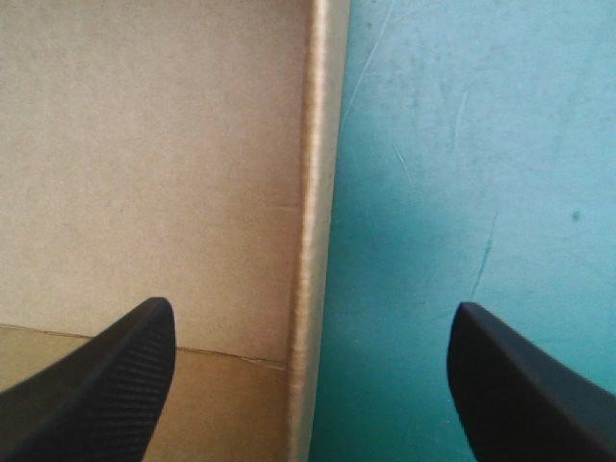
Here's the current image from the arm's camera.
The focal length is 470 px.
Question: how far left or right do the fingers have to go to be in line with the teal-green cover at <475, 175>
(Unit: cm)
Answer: Right by 7 centimeters.

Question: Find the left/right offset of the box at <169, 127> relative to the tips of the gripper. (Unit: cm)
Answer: Left by 6 centimeters.

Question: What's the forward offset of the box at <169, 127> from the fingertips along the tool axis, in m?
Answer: 0.11 meters.

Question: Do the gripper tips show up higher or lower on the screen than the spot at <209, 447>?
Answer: Higher.

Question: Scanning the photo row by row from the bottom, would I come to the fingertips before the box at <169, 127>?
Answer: Yes.

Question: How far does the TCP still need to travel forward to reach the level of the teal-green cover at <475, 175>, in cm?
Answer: 9 centimeters.

